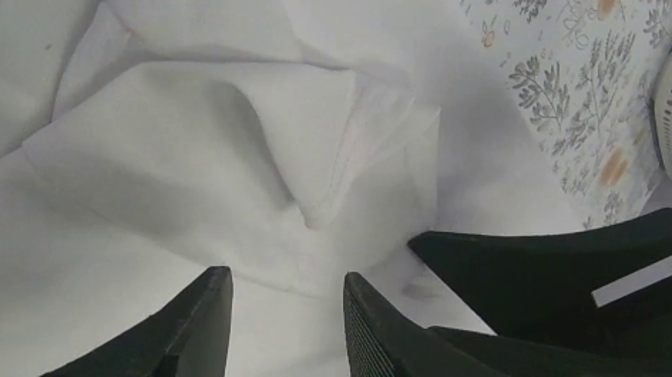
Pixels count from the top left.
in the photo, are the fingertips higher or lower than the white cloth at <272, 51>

Lower

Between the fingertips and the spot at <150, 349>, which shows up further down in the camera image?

The spot at <150, 349>

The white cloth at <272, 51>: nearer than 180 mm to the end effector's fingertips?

Yes

